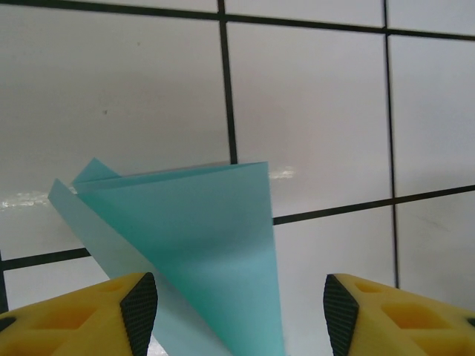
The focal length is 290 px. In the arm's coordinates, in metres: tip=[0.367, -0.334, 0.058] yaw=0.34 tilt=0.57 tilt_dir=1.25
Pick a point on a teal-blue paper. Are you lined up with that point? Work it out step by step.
Teal-blue paper: pixel (198, 224)
Where the gripper would land: (203, 250)
Offset right in the picture ≈ -0.003 m
Offset up in the picture ≈ 0.014 m
Picture right, in the arm's axes = (cos(yaw), sin(yaw)) = (cos(0.34), sin(0.34)) = (0.943, 0.333)
Picture up, in the arm's axes = (-sin(yaw), cos(yaw)) = (-0.333, 0.943)
Move = offset right * picture right + offset up * picture up = -0.003 * (0.943, 0.333) + 0.014 * (-0.333, 0.943) = (-0.007, 0.012) m
Target = tip + move = (0.367, -0.334) + (-0.007, 0.012) = (0.360, -0.322) m
Distance to move = sqrt((-0.007)^2 + 0.012^2) = 0.014 m
Lined up (within 0.02 m)? 0.014 < 0.02, so yes
